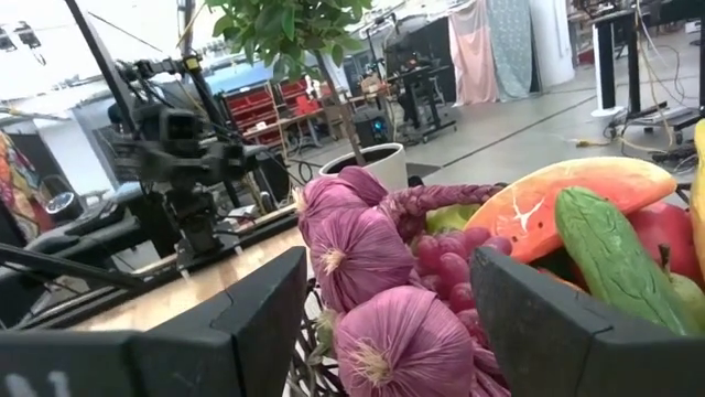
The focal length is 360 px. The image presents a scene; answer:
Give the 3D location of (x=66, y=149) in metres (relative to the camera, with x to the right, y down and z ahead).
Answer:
(-2.885, -0.506, 3.529)

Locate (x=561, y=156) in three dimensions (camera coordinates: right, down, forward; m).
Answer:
(1.573, -0.335, 2.703)

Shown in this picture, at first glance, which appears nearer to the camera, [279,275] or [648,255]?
[279,275]

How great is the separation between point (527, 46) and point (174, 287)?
506.2 centimetres

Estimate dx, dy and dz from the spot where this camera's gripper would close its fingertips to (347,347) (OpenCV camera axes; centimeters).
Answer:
(-1.3, 3.5, 2.1)

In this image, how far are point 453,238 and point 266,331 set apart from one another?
18.1 cm

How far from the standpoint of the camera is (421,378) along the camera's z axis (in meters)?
0.125

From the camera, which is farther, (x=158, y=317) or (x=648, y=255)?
(x=158, y=317)

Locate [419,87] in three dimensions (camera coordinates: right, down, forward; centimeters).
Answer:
(78.4, -137.1, 435.3)

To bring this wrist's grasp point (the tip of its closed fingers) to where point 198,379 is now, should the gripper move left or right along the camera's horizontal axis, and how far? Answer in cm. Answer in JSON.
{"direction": "left", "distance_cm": 3.3}

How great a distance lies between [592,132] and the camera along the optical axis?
9.735 ft

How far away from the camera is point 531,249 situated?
0.248 meters

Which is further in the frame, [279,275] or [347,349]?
[347,349]

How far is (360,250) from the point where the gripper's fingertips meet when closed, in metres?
0.056

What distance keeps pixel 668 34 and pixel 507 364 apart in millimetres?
4929

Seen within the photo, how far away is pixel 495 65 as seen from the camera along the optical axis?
15.215ft

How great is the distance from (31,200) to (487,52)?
5008mm

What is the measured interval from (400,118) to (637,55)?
7.900 feet

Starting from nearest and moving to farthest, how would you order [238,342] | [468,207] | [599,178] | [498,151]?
[238,342], [599,178], [468,207], [498,151]

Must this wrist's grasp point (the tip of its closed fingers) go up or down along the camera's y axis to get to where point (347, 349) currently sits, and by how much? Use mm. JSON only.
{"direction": "down", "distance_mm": 36}

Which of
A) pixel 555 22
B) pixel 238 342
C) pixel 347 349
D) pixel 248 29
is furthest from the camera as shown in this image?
pixel 555 22

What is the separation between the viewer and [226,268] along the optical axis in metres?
0.682

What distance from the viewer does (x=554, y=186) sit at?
0.265 m

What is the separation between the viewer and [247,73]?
4113 mm

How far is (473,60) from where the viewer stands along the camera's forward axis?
4.683m

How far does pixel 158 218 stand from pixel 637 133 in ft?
10.760

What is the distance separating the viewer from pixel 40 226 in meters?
2.721
